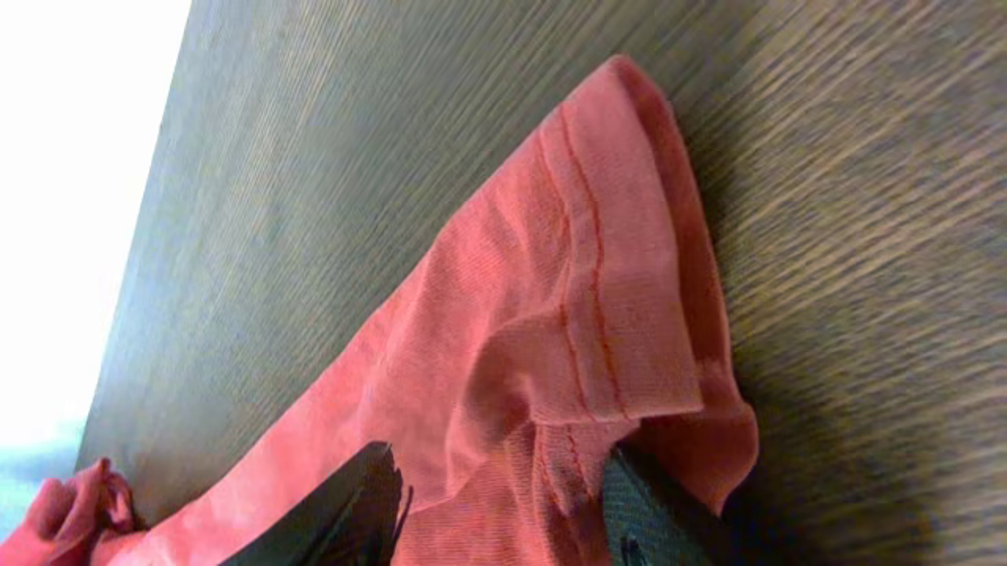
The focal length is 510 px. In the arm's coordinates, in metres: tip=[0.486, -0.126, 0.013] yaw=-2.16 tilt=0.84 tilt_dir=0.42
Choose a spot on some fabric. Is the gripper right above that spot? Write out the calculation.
Fabric: pixel (540, 351)
Where the gripper would land: (532, 454)
Offset right in the image ≈ 0.007 m
Offset up in the image ≈ 0.022 m
Image right, in the arm's axes = (cos(yaw), sin(yaw)) = (cos(-2.16), sin(-2.16)) = (-0.556, -0.831)
Image up, in the arm's axes = (-sin(yaw), cos(yaw)) = (0.831, -0.556)
Move = offset right · image right + offset up · image up = 0.007 · (-0.556, -0.831) + 0.022 · (0.831, -0.556) = (0.014, -0.018) m
Target = tip + move = (0.486, -0.126) + (0.014, -0.018) = (0.500, -0.144) m
Length of the move = √(0.014² + (-0.018)²) = 0.023 m
Lined up (within 0.02 m)? 0.023 ≥ 0.02, so no
